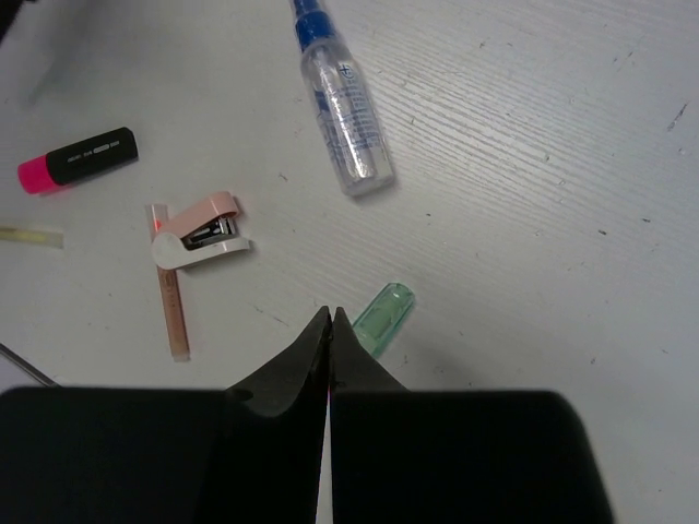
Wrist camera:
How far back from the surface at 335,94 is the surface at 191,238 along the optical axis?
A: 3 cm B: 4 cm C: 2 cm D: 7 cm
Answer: B
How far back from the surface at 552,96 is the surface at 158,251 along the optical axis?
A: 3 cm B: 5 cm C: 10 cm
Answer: B
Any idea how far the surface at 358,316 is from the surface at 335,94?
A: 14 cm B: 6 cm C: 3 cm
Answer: A
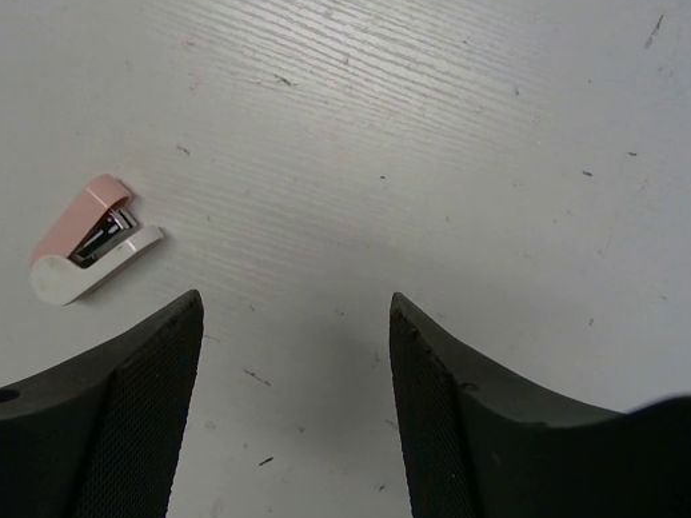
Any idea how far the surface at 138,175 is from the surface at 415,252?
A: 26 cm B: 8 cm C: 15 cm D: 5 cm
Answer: C
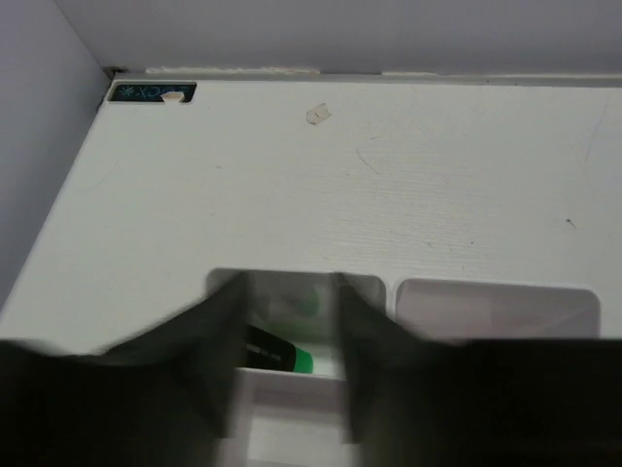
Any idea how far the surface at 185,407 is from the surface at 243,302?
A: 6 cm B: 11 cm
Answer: A
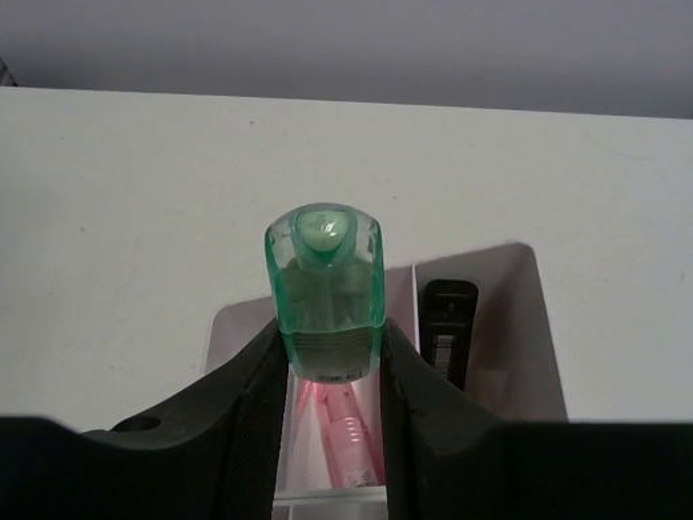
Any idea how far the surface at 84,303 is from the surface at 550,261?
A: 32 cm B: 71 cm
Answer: A
